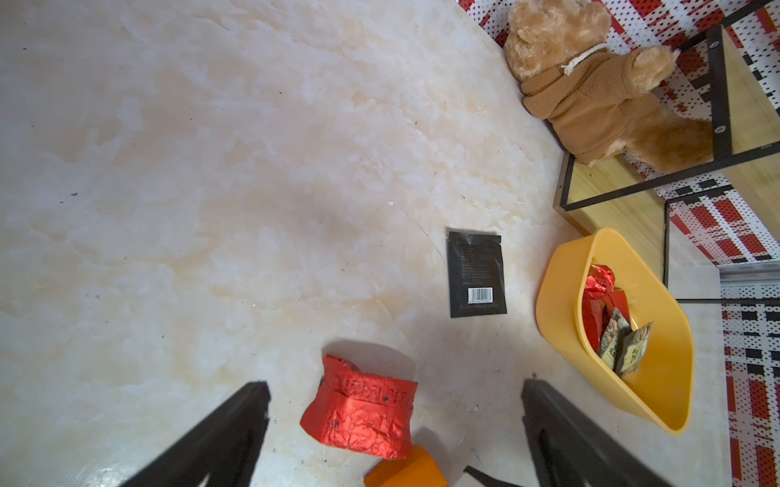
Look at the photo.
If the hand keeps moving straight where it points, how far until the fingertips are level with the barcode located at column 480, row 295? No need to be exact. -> 7 in ahead.
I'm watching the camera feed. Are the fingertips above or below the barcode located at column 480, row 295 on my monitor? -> The fingertips appear below the barcode located at column 480, row 295 in the frame.
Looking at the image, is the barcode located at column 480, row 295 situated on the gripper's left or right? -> Going by the photo, right.
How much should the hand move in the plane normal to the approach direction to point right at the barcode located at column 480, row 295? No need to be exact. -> Move 4 in to the right and 4 in down.
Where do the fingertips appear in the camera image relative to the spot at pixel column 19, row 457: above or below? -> In the camera image, the fingertips are above the spot at pixel column 19, row 457.
